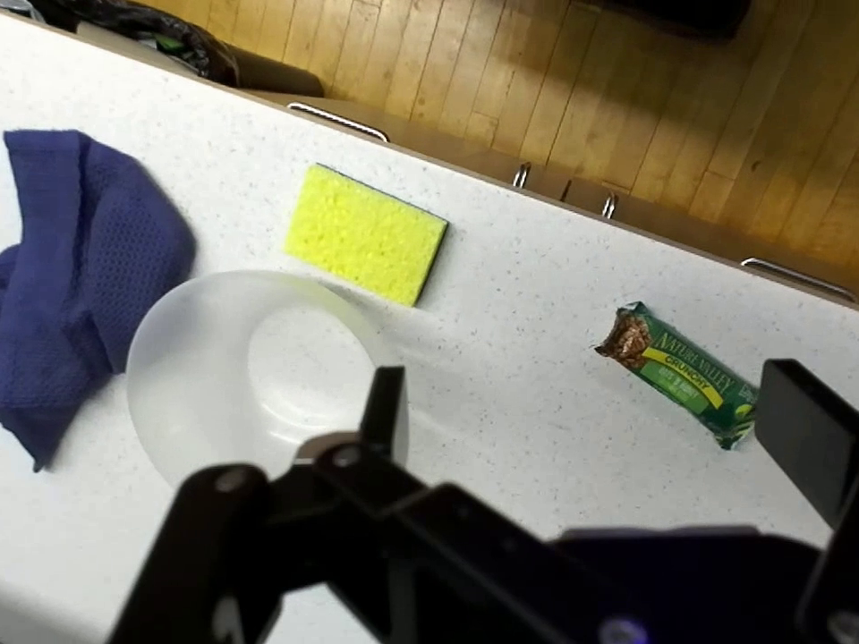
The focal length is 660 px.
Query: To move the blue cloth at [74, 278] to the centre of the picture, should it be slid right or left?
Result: right
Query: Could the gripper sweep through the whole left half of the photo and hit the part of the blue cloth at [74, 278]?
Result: yes
